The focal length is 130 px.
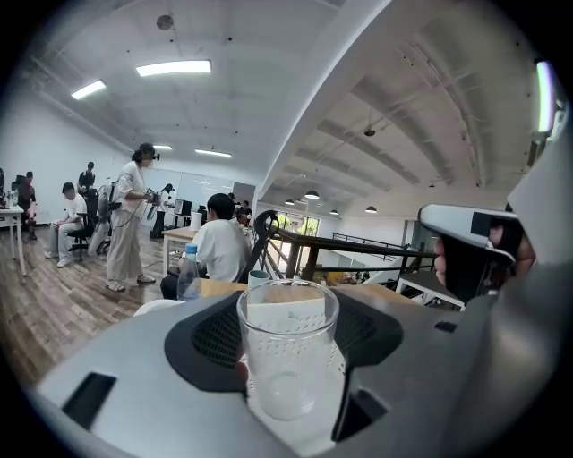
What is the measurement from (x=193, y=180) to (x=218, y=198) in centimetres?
496.9

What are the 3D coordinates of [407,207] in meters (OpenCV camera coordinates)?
(5.030, -0.700, 4.419)

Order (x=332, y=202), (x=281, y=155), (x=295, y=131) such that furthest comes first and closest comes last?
1. (x=332, y=202)
2. (x=281, y=155)
3. (x=295, y=131)

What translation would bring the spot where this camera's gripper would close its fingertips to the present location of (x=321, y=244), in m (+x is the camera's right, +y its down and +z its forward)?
(0.265, 0.094, 0.877)

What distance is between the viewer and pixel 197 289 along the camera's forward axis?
294mm

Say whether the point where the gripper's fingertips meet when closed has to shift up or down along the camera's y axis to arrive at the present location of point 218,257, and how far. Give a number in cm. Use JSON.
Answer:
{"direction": "down", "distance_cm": 15.3}

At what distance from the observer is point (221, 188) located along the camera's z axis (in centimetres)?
482.5

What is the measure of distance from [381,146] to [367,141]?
453 millimetres

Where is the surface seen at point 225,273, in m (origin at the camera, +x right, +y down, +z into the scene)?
(-0.392, 0.315, 0.810)

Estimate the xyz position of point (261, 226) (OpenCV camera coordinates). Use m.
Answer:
(-0.138, 0.010, 0.782)

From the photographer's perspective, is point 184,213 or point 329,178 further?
point 329,178

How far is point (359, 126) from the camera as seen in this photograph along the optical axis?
259.3 centimetres

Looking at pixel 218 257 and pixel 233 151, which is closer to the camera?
pixel 218 257

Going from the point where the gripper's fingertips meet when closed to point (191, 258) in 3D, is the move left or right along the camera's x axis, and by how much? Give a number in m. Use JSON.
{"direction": "left", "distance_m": 0.241}

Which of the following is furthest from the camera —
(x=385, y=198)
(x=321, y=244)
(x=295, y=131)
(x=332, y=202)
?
(x=332, y=202)

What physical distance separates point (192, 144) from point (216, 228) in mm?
5681

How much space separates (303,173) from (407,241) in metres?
5.50

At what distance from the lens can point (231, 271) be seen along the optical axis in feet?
2.70

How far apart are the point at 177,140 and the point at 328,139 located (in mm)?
5605

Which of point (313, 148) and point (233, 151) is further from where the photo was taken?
point (233, 151)

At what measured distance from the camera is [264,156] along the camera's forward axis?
16.686 ft

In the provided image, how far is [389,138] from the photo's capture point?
2594 millimetres

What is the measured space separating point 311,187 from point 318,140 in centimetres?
329.5

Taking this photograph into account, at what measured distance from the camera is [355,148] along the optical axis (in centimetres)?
348.5

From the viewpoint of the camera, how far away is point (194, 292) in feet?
0.95

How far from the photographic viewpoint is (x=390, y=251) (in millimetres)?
1198

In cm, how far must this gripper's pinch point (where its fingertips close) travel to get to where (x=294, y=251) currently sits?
84.5
